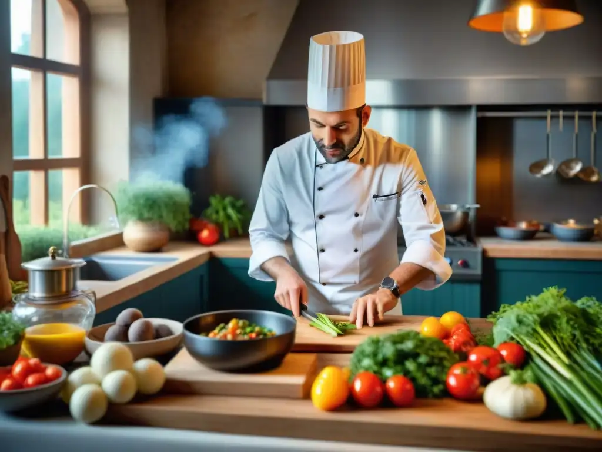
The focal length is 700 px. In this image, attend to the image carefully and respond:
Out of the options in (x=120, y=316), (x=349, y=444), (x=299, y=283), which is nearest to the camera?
(x=349, y=444)

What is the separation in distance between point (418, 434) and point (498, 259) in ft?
8.85

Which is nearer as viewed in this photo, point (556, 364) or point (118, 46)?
point (556, 364)

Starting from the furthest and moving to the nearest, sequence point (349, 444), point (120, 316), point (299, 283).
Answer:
point (299, 283)
point (120, 316)
point (349, 444)

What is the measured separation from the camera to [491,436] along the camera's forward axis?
1313mm

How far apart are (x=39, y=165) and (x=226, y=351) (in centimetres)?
246

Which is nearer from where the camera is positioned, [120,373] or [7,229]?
[120,373]

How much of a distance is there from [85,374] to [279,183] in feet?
4.16

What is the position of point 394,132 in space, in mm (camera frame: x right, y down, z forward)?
(603, -603, 4523)

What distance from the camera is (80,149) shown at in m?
4.08

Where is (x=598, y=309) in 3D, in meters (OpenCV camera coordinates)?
(0.72, 0.20, 1.71)

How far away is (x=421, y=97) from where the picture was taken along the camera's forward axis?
4.03 meters

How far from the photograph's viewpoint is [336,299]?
257cm

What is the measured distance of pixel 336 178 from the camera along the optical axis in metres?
2.56

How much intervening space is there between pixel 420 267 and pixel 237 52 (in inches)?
113

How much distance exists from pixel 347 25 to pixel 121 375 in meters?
3.28

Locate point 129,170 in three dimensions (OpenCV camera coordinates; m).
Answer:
(-1.02, -0.33, 4.19)

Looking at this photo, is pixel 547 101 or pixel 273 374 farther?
pixel 547 101

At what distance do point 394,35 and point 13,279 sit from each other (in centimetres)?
266

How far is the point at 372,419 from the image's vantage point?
1.37 m

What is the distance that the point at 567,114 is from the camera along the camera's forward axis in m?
4.26

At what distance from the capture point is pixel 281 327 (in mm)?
1688

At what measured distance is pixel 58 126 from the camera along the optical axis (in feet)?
12.7
